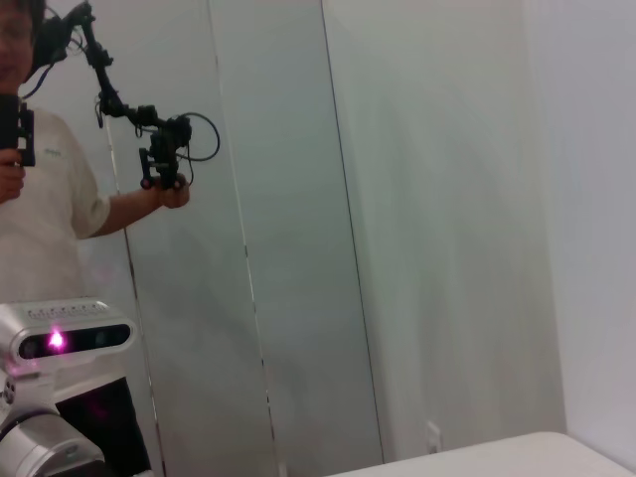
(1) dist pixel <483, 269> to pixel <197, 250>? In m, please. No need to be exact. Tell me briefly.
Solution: The estimated distance from pixel <197, 250> to pixel <483, 269> is 1.03 m.
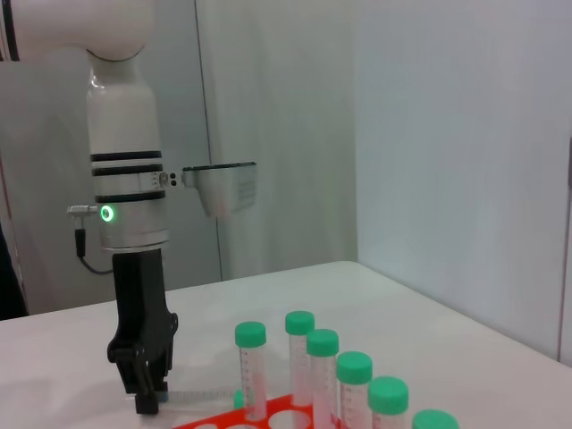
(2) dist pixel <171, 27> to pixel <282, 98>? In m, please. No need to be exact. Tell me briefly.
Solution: The estimated distance from pixel <282, 98> to pixel <171, 27> is 0.76 m.
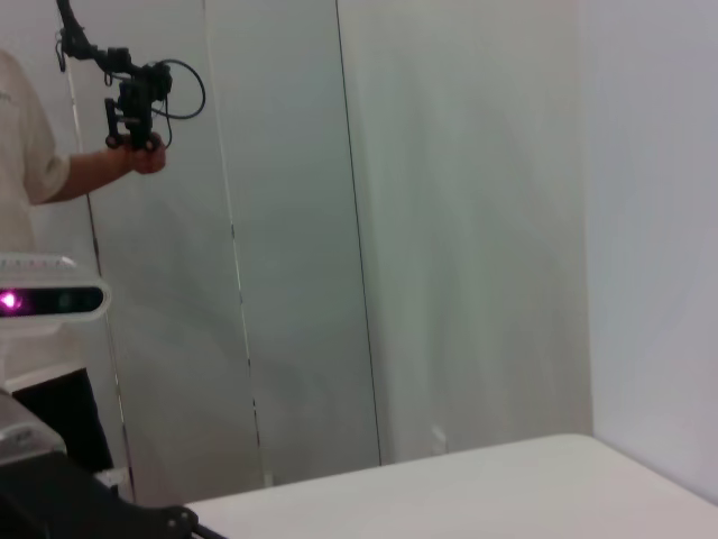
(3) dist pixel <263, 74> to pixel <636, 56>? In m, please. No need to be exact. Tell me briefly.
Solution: The estimated distance from pixel <636, 56> to pixel <263, 74> is 1.42 m.
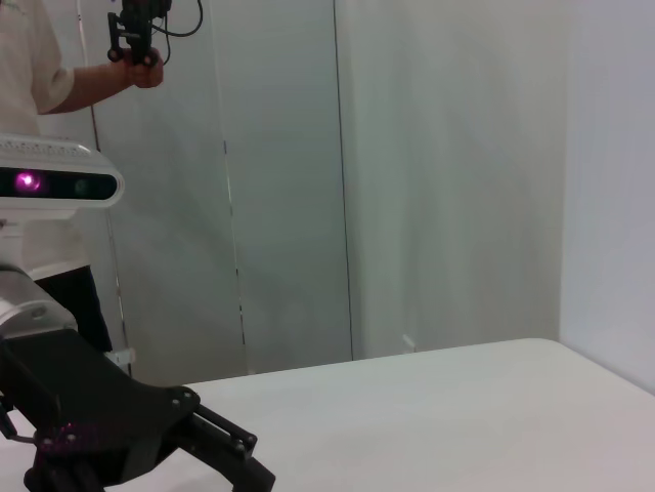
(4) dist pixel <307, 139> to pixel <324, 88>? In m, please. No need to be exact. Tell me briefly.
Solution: The estimated distance from pixel <324, 88> to pixel <307, 139> is 0.16 m.
